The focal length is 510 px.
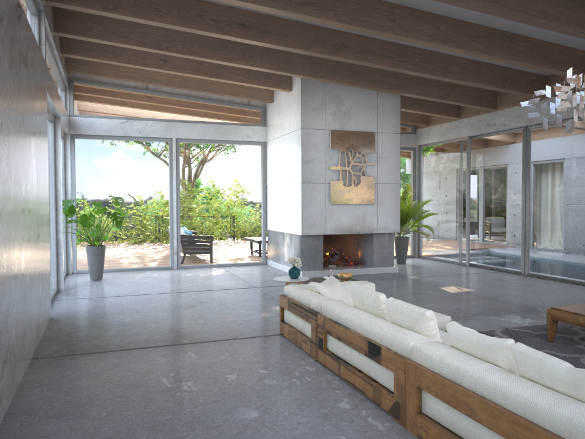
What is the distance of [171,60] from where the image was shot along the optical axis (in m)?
8.69

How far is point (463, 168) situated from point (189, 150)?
5812 mm

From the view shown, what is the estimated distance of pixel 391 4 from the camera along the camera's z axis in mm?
6249

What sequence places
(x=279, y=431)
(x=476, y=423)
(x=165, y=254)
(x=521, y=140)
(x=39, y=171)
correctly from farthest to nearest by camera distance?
(x=165, y=254) > (x=521, y=140) > (x=39, y=171) > (x=279, y=431) > (x=476, y=423)

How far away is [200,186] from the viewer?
1060 centimetres

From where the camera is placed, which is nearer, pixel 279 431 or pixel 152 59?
pixel 279 431

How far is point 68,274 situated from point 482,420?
8958 mm

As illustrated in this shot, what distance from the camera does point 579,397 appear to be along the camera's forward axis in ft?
7.08

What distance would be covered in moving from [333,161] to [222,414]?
21.5 feet

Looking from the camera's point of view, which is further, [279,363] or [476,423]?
[279,363]

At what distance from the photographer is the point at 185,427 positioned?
3.08m

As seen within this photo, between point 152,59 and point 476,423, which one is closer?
point 476,423

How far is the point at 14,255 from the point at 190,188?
6.89 meters

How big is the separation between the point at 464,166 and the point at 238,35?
6099 millimetres

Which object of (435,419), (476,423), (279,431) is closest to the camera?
(476,423)

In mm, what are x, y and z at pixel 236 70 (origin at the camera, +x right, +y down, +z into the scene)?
(-1009, -2669, 9086)

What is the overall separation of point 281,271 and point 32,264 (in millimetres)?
5877

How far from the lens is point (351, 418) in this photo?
3204mm

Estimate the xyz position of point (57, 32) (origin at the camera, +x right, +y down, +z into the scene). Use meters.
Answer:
(-3.29, -2.61, 7.10)

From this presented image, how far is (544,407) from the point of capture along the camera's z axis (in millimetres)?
2121

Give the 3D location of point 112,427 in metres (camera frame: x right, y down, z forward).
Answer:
(-1.09, 1.26, 3.08)

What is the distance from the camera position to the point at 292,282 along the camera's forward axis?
17.6 ft

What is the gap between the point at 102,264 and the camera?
8909 millimetres
